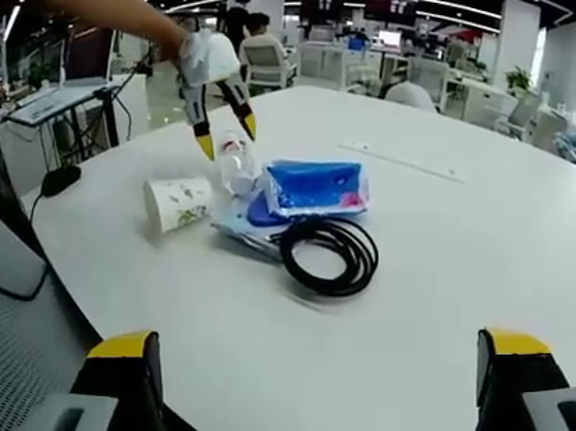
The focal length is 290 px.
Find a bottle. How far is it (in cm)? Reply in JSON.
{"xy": [235, 161], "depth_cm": 43.0}
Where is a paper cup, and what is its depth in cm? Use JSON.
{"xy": [177, 203], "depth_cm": 33.1}
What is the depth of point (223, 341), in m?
0.23
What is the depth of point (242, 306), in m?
0.27
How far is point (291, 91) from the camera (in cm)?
113.4
